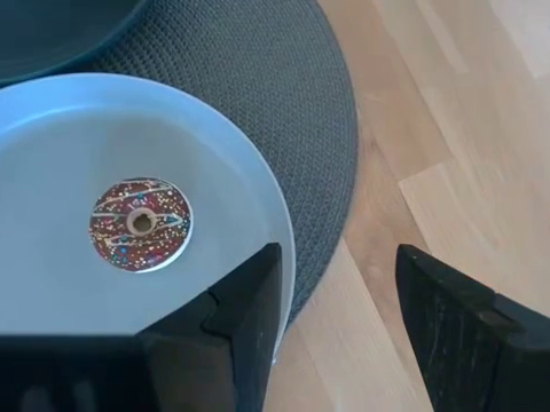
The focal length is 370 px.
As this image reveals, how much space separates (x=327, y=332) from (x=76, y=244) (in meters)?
0.14

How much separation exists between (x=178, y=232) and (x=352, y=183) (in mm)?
105

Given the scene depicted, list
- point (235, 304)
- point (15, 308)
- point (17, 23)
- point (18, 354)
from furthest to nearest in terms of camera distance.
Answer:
point (17, 23) > point (15, 308) > point (235, 304) > point (18, 354)

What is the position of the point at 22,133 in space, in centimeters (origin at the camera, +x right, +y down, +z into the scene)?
(-13.2, -3.8, 20.8)

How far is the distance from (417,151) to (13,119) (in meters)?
0.23

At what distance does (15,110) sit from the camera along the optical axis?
7.95 inches

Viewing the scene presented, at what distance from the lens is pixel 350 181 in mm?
225

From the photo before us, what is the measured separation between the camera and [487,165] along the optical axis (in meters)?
0.24

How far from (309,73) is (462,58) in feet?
0.38

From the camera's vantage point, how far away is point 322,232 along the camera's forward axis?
21.5cm

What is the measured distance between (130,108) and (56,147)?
4.3 cm

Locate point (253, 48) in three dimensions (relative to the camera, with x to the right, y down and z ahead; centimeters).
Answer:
(-1.3, -10.1, 24.2)

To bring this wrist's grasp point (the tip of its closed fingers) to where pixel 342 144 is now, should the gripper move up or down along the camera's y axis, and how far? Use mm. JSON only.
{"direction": "up", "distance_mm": 57}

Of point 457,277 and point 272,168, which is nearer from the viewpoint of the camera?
point 457,277

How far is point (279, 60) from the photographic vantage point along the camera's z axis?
242 millimetres

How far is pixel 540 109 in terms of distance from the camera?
0.25 m

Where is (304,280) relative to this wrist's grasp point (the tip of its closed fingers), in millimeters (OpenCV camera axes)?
(-4, 23, 100)

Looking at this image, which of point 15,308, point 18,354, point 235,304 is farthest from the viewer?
point 15,308

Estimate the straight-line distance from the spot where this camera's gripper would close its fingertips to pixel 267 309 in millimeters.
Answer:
35

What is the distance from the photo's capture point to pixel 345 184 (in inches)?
8.85

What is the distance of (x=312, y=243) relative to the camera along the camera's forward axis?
0.21 metres

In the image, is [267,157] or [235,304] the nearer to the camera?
[235,304]

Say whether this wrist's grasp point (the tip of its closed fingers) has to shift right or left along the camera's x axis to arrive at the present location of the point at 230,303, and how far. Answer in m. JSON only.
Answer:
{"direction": "left", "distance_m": 0.028}

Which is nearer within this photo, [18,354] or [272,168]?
[18,354]

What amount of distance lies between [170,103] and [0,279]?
0.12 m

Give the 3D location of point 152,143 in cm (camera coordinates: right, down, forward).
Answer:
(-6.7, -3.5, 21.4)

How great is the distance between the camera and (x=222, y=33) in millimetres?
243
